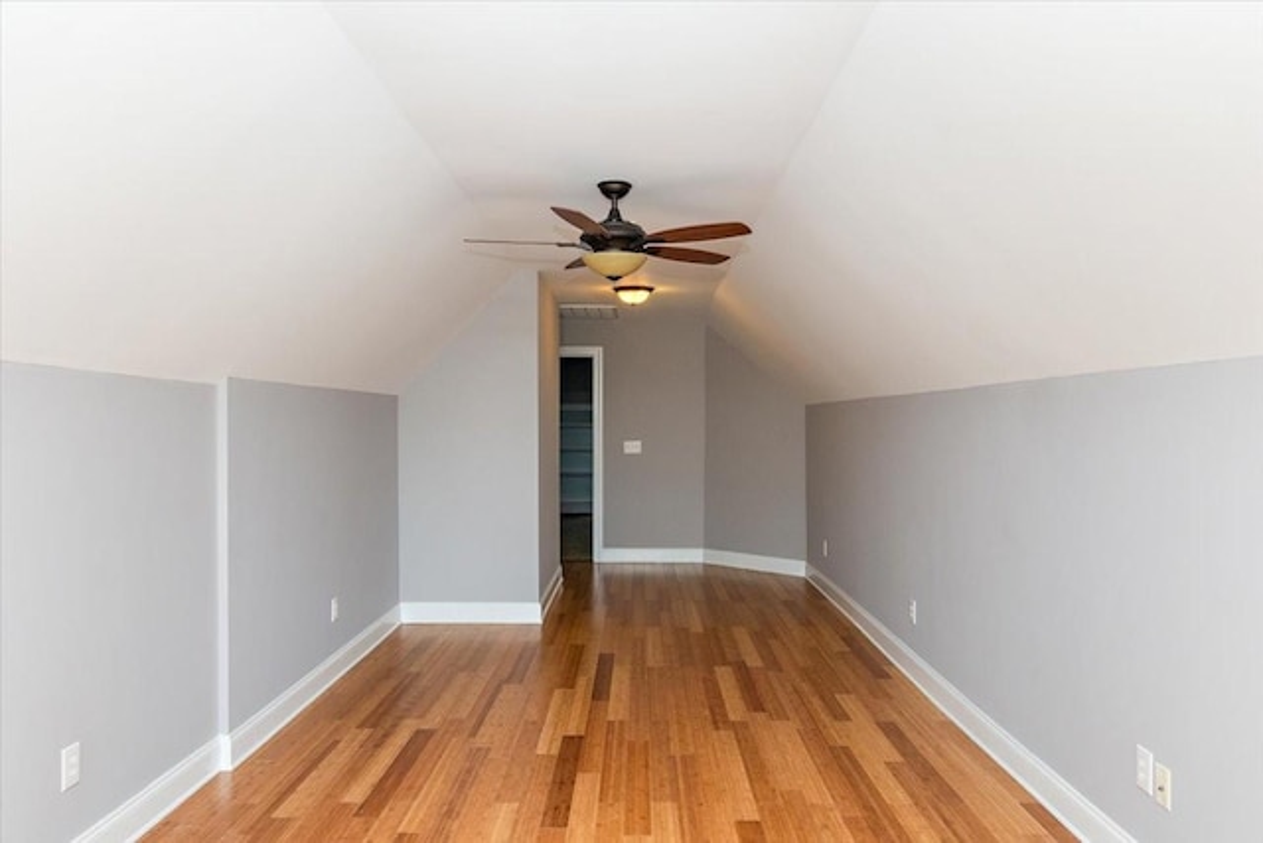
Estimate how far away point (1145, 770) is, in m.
2.468
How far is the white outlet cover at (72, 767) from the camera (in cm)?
249.6
